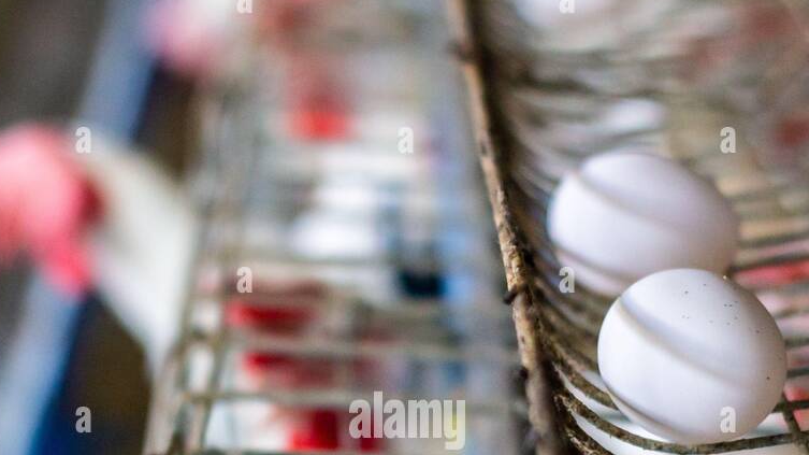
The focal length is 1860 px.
how far is it the white egg at x=638, y=221 to point x=680, y=196
approx. 1.5 cm
If I'm looking through this camera, how far away is the white egg at x=638, y=221?
approx. 50.8 cm
Looking at this photo, what's the depth of point x=680, y=196?
approx. 51.1 cm
What's the z-distance of point x=707, y=321 from the camera?
approx. 45.7 cm
What's the 3D distance point x=805, y=88 to point x=654, y=365?
approx. 27.3 cm
I'd like the distance from the camera to point x=805, y=88.
approx. 68.7 cm
For this image, is point x=654, y=365 less than 36 cm away from the camera?
nope
